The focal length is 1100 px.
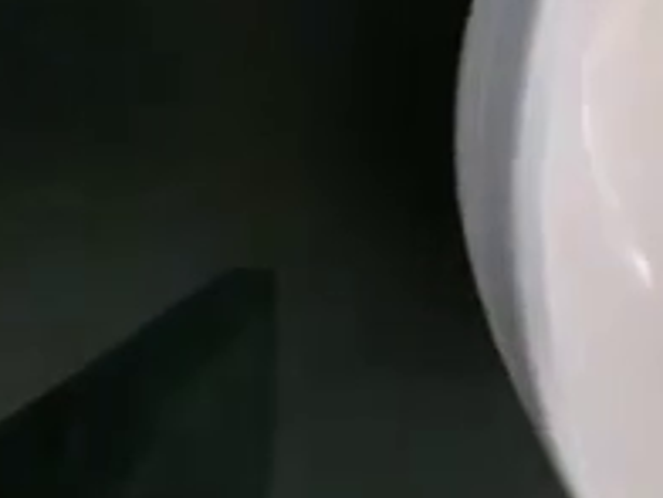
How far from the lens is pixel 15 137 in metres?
0.174

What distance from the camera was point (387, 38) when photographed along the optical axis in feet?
0.615

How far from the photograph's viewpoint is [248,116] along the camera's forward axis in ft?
0.603

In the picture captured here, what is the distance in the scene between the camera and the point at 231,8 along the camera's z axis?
178 mm

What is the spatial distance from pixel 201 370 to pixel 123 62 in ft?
0.343

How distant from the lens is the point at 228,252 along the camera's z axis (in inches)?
7.45

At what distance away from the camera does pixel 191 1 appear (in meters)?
0.176

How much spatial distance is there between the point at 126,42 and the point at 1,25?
0.019 meters

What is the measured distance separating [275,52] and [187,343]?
103mm

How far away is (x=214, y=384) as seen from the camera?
8.4 cm

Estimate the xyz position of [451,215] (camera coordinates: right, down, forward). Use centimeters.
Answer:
(2.2, -0.6, 20.0)

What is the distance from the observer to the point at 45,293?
18.2 centimetres

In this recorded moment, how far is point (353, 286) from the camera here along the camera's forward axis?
0.650 ft

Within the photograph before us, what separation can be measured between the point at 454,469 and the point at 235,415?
132 mm

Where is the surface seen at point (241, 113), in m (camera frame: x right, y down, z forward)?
(-0.015, -0.023, 0.183)

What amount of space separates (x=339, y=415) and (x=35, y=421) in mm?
132

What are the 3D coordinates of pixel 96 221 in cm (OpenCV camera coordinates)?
(-3.8, -0.5, 18.1)
